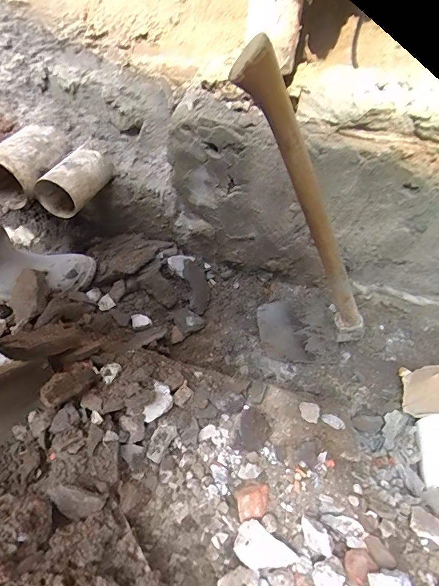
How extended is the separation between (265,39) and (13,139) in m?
0.597

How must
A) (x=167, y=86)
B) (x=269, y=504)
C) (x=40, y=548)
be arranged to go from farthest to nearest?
(x=167, y=86) > (x=269, y=504) > (x=40, y=548)

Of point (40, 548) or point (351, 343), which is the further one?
point (351, 343)

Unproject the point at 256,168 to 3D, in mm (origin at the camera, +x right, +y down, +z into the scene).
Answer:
(68, -230, 668)

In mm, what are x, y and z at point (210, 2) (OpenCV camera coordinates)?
(-14, -465, 572)

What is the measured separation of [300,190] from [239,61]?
17.1 centimetres

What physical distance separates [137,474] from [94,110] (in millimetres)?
682

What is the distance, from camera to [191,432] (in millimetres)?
533

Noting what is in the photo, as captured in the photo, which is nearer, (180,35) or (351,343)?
(180,35)

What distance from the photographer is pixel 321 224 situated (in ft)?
1.601

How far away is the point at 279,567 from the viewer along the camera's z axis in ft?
1.416

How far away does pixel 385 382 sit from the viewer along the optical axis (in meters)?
0.695

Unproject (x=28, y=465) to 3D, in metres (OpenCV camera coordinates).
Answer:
(-0.229, 0.206, 0.451)

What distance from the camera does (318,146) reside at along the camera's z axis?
596 millimetres

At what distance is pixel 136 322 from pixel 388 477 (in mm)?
512

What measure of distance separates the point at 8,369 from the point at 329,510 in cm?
44.6

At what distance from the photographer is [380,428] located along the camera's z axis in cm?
62.4

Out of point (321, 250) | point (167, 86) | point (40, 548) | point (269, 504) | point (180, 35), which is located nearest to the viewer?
point (40, 548)

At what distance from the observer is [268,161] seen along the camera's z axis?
646mm

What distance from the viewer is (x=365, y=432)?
2.069ft

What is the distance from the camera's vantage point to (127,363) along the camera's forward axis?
0.579 m

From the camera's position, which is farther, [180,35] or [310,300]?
[310,300]

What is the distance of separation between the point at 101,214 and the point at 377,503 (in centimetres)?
78.1
